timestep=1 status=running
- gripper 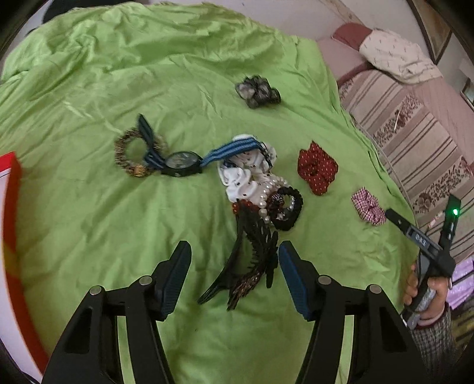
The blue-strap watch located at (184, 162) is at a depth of 19cm.
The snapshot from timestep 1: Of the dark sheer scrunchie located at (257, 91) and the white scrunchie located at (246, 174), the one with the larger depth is the dark sheer scrunchie.
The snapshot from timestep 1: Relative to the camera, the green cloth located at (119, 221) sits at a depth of 13cm.
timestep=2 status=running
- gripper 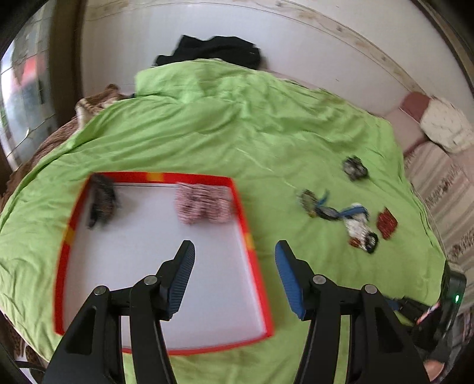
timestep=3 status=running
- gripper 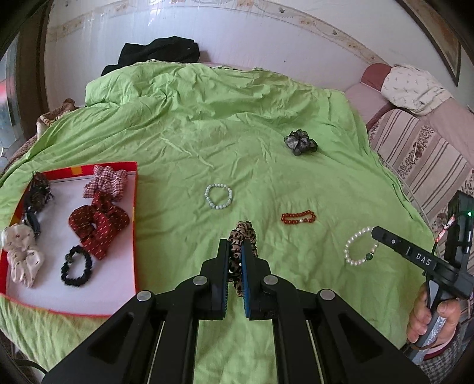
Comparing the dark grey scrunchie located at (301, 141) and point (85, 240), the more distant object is the dark grey scrunchie located at (301, 141).
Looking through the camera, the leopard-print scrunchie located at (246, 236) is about 12cm away.
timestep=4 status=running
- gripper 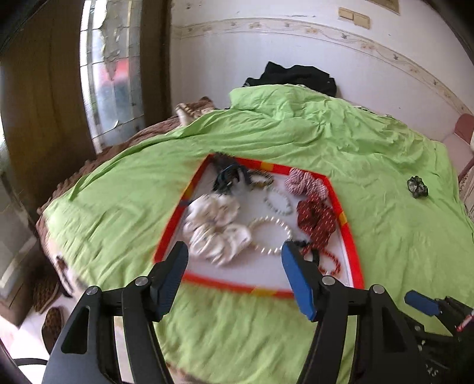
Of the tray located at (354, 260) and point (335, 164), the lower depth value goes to the tray located at (354, 260).
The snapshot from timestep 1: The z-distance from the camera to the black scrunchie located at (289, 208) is 22cm.
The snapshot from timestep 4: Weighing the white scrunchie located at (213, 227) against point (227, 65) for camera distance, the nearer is the white scrunchie located at (213, 227).
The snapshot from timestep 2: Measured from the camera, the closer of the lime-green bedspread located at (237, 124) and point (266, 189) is point (266, 189).
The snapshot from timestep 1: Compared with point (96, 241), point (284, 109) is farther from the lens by 27cm.
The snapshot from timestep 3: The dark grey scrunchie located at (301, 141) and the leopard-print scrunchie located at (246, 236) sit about 45cm from each other.
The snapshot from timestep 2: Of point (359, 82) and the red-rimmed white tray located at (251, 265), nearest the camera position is the red-rimmed white tray located at (251, 265).
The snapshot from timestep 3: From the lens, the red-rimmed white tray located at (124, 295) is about 16cm away.
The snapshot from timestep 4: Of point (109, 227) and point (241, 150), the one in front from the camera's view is point (109, 227).
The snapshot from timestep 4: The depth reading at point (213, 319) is 16cm.
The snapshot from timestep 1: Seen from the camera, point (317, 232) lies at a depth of 22cm.
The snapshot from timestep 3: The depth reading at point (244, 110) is 53cm.
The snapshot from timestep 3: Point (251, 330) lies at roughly 17cm from the camera.
